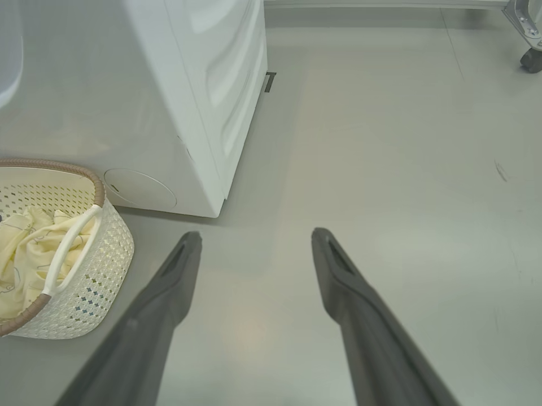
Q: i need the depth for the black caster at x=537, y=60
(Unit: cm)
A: 61.0
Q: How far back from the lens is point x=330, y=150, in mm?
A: 546
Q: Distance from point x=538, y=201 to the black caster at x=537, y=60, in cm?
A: 38.3
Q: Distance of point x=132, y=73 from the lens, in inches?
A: 9.2
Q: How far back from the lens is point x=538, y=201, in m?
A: 0.455
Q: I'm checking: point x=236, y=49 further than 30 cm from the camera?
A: yes
